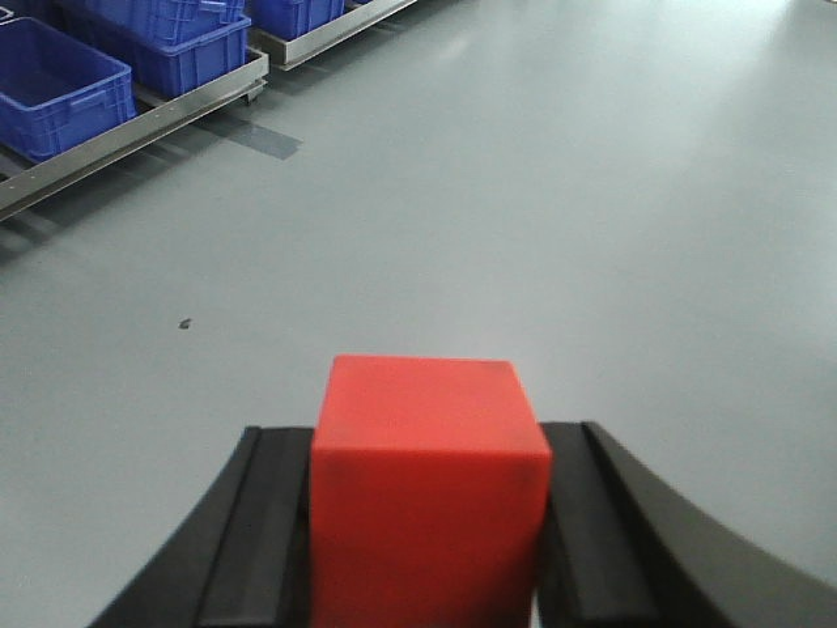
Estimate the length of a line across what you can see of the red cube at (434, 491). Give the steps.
Real size ~ 3.6 cm
Edge pixels: (311, 491), (547, 491)
Apparent size = 547 - 311 = 236 px
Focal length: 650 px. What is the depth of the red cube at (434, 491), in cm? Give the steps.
Depth = focal length * real size / apparent size = 650 * 3.6 / 236 = 9.9 cm
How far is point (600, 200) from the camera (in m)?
1.930
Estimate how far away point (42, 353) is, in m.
1.467
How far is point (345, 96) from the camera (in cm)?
242.6
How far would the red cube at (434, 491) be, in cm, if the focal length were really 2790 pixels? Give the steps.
Depth = focal length * real size / apparent size = 2790 * 3.6 / 236 = 42.6 cm
